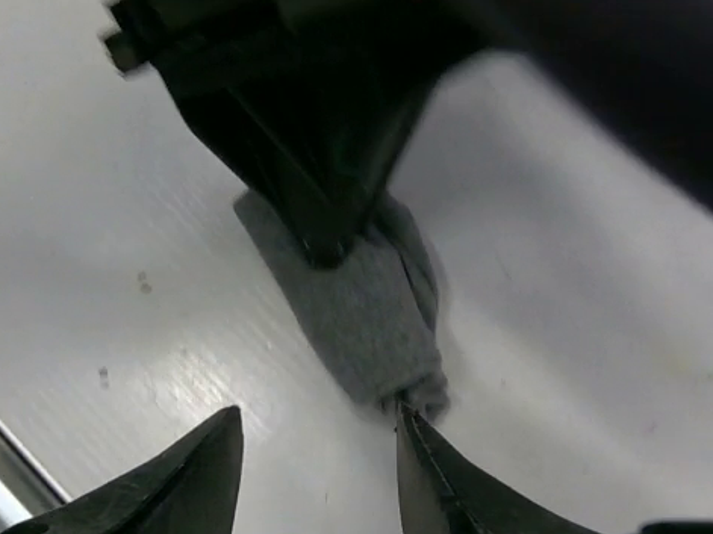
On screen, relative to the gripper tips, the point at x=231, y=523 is lower.
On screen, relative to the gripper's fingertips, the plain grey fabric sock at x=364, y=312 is higher.
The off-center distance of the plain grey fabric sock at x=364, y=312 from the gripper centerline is 0.014 meters to the right.
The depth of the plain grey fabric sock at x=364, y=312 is 0.205 meters.
